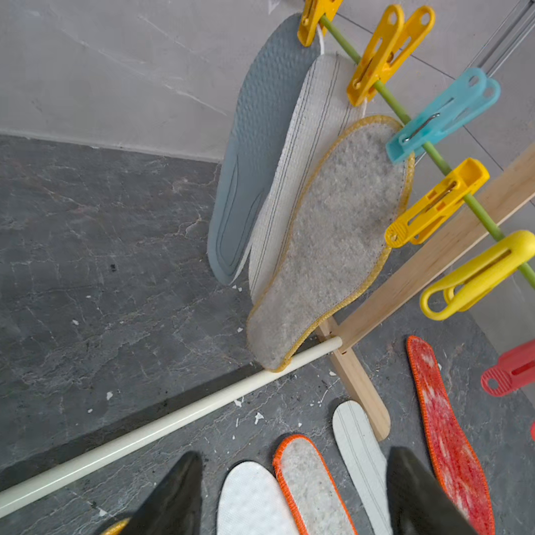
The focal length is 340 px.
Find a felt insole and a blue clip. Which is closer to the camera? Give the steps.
Felt insole: at (355, 196), depth ≈ 20.8 cm
Blue clip: at (471, 94), depth ≈ 15.1 cm
Compare the depths: 15.1 < 20.8
Closer to the camera: blue clip
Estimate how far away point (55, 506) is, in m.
0.23
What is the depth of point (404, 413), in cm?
42.2
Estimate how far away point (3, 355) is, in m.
0.26
